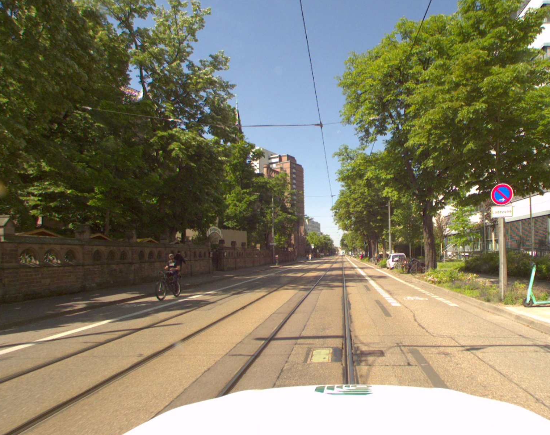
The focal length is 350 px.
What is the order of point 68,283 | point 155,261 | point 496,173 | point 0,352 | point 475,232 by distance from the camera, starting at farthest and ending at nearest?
point 475,232 → point 155,261 → point 68,283 → point 496,173 → point 0,352

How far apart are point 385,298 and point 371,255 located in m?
50.1

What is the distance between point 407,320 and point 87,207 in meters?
23.9

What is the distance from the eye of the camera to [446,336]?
5.85 metres

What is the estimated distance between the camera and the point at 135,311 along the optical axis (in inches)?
441

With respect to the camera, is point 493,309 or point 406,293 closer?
point 493,309

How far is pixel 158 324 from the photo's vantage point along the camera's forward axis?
864cm

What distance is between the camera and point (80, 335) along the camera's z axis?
7.86 metres

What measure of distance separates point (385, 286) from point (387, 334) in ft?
31.8

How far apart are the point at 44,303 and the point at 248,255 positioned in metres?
29.1

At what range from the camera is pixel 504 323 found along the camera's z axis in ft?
21.9

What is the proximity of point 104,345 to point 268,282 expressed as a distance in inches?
545

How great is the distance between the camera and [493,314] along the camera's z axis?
7804mm

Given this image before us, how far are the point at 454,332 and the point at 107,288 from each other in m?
16.1

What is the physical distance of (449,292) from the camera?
12.2 m

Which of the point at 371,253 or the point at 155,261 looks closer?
the point at 155,261

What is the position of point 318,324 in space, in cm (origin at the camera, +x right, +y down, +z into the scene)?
(95, 224, 723)

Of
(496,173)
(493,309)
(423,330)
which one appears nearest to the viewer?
(423,330)

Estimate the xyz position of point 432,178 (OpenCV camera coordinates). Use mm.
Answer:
(8066, -1969, 16996)

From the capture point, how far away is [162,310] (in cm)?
1120

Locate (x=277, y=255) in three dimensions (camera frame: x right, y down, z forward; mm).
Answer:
(970, 6441, 60863)

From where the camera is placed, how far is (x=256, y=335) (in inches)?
266
